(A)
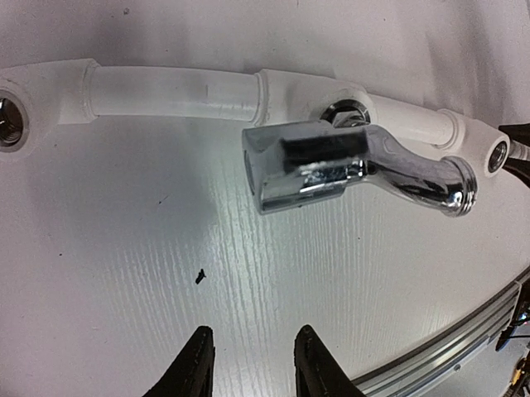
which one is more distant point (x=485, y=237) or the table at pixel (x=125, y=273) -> Point (x=485, y=237).
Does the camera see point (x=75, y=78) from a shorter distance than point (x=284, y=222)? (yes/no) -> Yes.
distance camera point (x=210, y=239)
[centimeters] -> 16.8 cm.
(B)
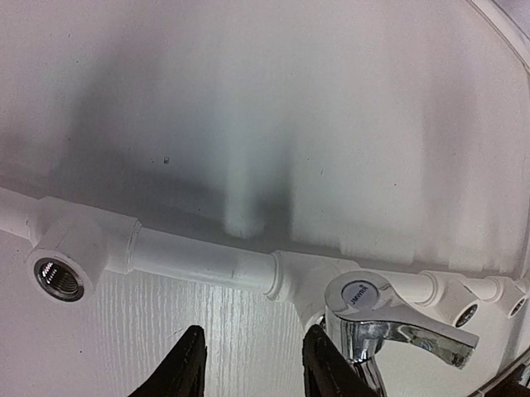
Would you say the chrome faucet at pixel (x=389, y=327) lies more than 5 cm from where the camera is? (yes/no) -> Yes.
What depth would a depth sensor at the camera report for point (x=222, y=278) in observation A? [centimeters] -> 17.5 cm.
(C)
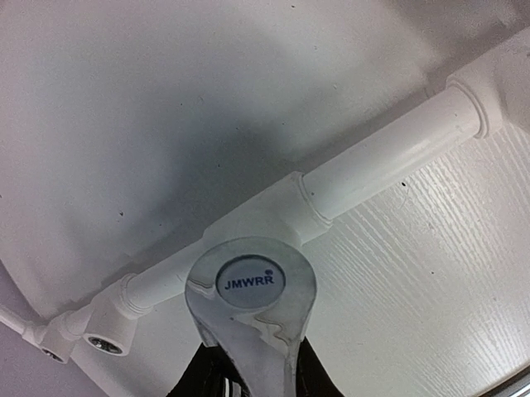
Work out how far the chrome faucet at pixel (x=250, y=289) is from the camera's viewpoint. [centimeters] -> 7.6 cm.
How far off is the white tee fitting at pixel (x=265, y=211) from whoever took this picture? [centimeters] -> 12.7 cm.
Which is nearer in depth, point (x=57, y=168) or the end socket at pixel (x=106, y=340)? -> The end socket at pixel (x=106, y=340).
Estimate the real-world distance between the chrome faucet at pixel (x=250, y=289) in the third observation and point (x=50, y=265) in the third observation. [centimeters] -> 29.6 cm.
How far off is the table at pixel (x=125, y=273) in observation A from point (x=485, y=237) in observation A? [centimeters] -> 36.5 cm.
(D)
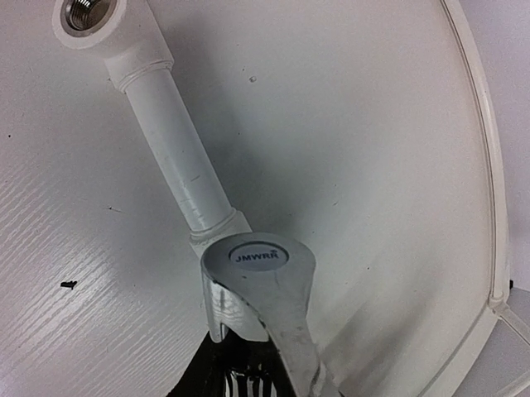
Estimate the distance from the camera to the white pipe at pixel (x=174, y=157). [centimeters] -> 13.5 cm.
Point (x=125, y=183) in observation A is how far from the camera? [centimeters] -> 14.9 cm.
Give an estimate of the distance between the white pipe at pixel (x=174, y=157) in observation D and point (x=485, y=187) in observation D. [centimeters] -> 45.4 cm.
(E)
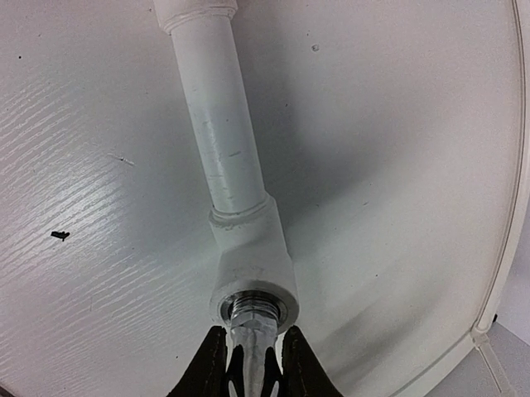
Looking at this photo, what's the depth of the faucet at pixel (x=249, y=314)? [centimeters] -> 10.3 cm.
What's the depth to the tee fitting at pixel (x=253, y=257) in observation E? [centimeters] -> 12.0 cm.
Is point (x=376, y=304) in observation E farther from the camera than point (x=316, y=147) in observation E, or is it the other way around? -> Point (x=376, y=304) in observation E.
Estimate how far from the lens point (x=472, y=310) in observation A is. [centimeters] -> 28.5 cm.
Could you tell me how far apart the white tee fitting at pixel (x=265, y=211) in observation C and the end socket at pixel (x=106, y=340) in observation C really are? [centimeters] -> 16.2 cm.
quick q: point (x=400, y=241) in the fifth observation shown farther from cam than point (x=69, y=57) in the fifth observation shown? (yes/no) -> Yes.
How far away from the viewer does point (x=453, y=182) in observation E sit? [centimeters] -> 22.4 cm.
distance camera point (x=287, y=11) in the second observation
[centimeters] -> 19.1 cm.
